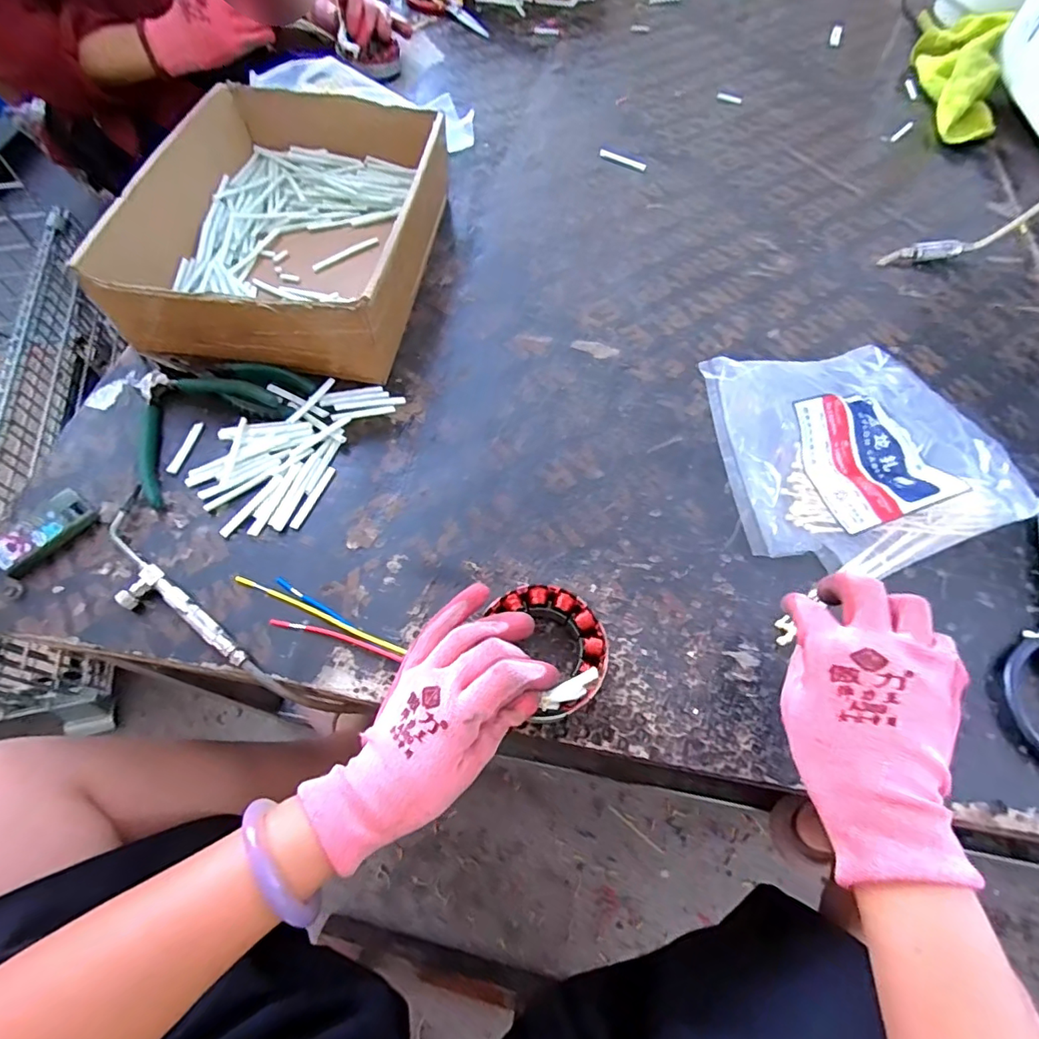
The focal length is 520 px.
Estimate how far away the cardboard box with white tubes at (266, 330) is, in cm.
52.0
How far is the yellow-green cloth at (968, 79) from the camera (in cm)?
76.5
